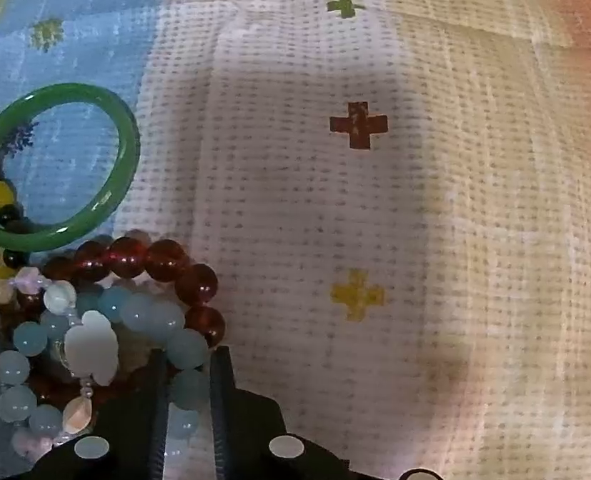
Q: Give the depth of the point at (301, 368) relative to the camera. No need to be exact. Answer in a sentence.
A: Relative to the camera, the point at (301, 368) sits at a depth of 5 inches.
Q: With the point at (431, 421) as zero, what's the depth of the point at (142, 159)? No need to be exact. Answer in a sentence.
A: The distance from the camera to the point at (142, 159) exceeds that to the point at (431, 421) by 1 inch.
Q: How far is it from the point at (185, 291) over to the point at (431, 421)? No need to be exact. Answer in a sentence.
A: The point at (431, 421) lies at a distance from the point at (185, 291) of about 3 inches.
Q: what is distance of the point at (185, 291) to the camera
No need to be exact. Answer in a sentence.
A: Seen from the camera, the point at (185, 291) lies at a depth of 5 inches.
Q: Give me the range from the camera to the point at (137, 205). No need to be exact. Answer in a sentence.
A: Looking through the camera, the point at (137, 205) is about 6 inches away.
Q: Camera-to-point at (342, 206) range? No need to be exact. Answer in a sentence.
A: The z-distance from the camera to the point at (342, 206) is 6 inches.
